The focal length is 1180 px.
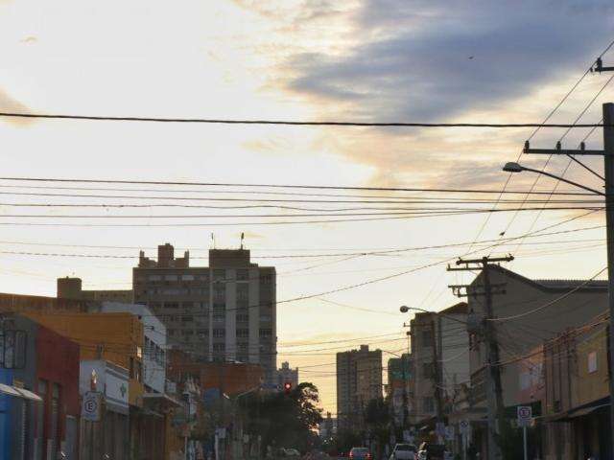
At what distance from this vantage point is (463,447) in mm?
70188

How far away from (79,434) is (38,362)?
9323mm

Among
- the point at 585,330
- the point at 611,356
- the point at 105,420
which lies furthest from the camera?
the point at 105,420

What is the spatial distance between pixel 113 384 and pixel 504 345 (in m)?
31.4

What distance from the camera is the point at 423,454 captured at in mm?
66000

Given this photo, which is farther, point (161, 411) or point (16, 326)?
point (161, 411)

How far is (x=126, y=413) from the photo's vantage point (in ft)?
201

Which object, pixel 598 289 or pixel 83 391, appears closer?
pixel 83 391

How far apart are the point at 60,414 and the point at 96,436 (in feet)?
30.5

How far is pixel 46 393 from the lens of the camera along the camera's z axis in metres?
41.7

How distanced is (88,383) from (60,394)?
279 inches

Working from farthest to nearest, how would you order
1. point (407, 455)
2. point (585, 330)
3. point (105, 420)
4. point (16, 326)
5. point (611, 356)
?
point (407, 455), point (105, 420), point (585, 330), point (16, 326), point (611, 356)

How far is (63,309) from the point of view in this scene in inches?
2758

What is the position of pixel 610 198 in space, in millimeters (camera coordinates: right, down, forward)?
(7209, -740, 28094)

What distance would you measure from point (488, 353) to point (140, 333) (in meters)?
25.5

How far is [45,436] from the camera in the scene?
4112 cm

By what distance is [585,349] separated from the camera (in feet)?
150

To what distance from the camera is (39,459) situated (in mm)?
40500

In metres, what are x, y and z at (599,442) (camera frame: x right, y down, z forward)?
(10.86, 7.90, 44.00)

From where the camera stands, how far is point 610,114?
1153 inches

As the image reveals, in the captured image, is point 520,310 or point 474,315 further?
point 520,310

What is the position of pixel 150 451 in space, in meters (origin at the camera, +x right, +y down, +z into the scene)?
(-9.84, 13.94, 74.25)

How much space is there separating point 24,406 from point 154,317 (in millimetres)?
41610
